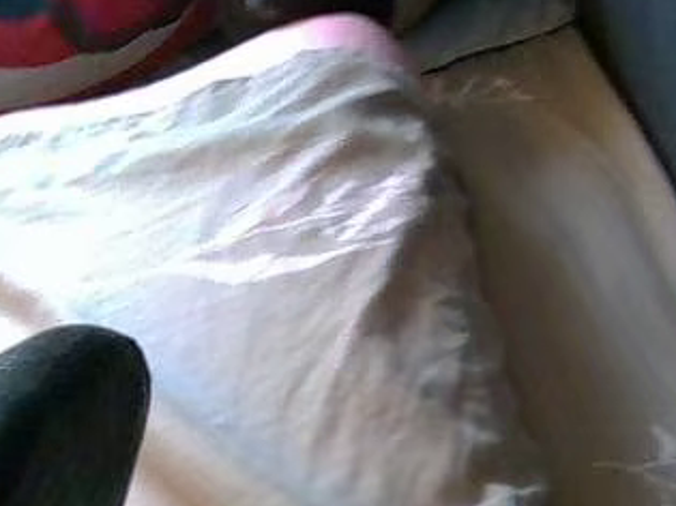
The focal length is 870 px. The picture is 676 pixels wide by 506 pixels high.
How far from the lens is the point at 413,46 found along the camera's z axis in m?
0.77

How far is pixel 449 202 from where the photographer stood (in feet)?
1.59

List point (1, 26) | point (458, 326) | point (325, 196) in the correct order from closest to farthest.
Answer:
point (458, 326) < point (325, 196) < point (1, 26)

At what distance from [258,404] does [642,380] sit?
24.2 centimetres

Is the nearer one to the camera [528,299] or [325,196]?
[325,196]

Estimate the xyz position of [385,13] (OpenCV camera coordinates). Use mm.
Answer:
(40, -187, 707)

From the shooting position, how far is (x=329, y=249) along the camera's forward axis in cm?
41.7

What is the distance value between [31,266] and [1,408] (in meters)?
0.43

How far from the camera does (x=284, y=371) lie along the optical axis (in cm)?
35.8

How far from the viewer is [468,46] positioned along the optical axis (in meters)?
0.79

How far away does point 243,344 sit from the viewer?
1.250 ft

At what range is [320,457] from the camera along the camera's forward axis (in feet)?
1.03

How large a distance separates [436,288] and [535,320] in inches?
5.87

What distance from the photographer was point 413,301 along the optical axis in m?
0.39

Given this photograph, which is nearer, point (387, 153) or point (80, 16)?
point (387, 153)

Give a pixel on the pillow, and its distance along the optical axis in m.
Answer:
(222, 292), 0.417 m

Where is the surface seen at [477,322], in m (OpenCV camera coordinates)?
(0.067, 0.033, 0.406)

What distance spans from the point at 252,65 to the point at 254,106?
0.226 ft
